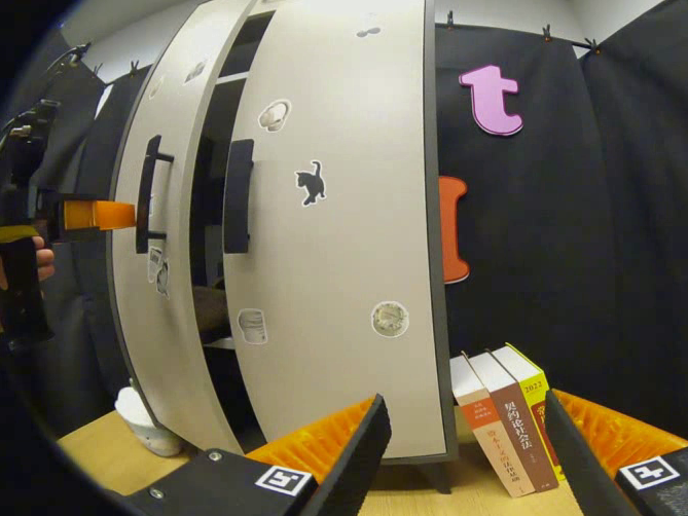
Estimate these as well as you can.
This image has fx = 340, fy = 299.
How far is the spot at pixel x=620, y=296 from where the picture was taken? 28.7 inches
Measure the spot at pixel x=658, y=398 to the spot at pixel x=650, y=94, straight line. 41.5 inches
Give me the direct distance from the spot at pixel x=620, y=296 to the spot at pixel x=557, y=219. 14.1 inches
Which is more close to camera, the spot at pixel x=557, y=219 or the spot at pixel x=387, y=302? the spot at pixel x=387, y=302
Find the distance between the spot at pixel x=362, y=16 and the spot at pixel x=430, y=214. 14.9 inches
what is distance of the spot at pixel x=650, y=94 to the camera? 20.0 inches
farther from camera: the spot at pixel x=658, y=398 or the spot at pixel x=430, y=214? the spot at pixel x=658, y=398
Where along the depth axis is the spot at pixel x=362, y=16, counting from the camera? 15.1 inches
